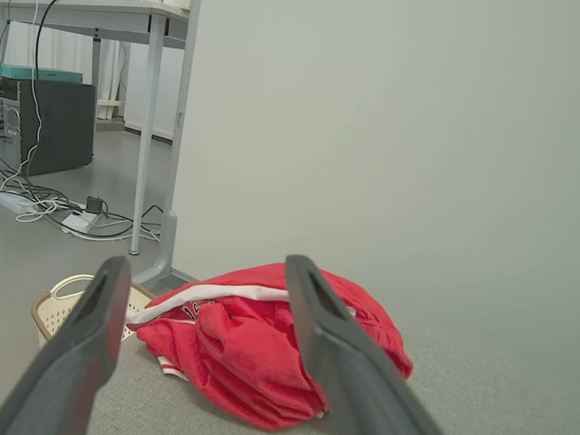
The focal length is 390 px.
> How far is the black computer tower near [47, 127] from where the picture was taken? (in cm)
160 cm
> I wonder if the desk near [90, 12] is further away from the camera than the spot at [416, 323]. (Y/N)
Y
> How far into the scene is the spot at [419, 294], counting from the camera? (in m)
0.84 m
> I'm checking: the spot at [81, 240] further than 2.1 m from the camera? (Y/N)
N
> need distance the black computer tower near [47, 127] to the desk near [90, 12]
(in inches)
28 in
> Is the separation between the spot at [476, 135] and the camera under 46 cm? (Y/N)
N
